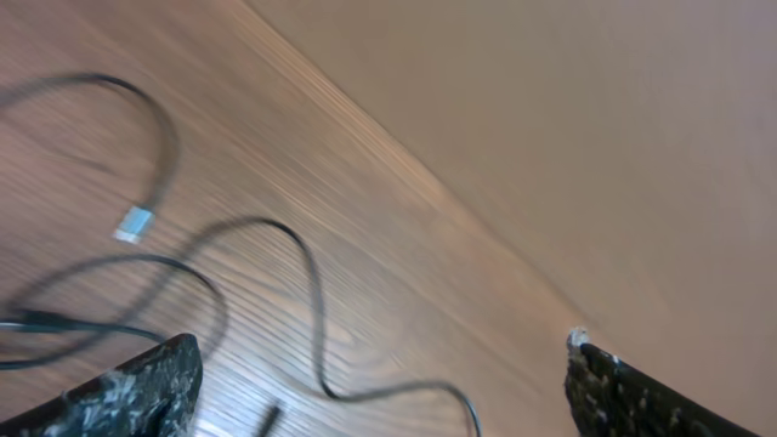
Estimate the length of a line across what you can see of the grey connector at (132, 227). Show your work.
True span ≈ 2.9 cm
Edges: (124, 241), (145, 209)
Span in pixels = √((145 − 124)² + (241 − 209)²) = 38 px
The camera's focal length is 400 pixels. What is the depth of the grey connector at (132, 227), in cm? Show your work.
Distance from the camera = focal length × true span ÷ span in pixels = 400 × 2.9 ÷ 38 = 30.5 cm
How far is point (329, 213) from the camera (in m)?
0.431
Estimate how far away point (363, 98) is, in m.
0.506
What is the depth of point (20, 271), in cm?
26.8
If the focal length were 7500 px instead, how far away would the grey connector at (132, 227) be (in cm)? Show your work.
Distance from the camera = focal length × true span ÷ span in pixels = 7500 × 2.9 ÷ 38 = 572.4 cm
